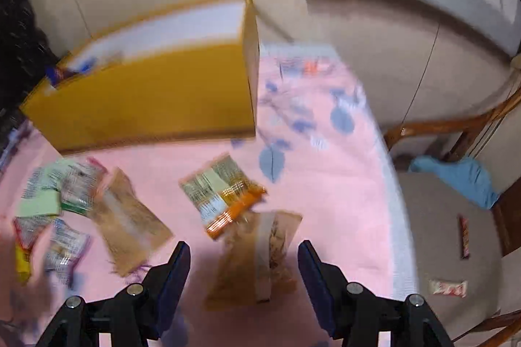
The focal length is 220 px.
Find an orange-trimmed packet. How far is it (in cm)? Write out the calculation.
Pixel: (220, 191)
Edge pixels: (198, 209), (242, 171)
Size in the image = √((242 - 198)² + (209 - 171)²) = 58 px
Real size ≈ 4.7 cm
Distance from the camera = focal length × real size / size in the image = 220 × 4.7 / 58 = 17.8 cm
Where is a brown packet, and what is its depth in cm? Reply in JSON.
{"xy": [131, 230], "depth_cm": 18.2}
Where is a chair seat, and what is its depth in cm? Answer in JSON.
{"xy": [434, 205], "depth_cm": 41.3}
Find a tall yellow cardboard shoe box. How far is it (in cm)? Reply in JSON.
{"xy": [176, 73], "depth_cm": 16.6}
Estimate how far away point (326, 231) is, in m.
0.180
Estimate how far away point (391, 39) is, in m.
0.321
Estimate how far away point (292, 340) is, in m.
0.138
